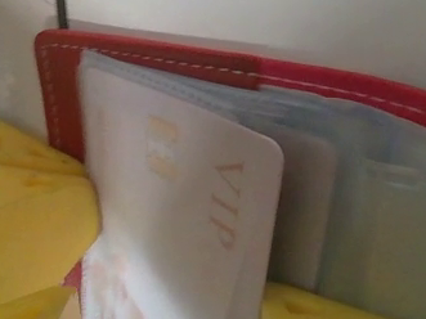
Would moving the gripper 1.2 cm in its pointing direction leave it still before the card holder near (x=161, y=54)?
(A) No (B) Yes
(B) Yes
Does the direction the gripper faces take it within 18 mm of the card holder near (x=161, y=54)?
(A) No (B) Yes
(A) No
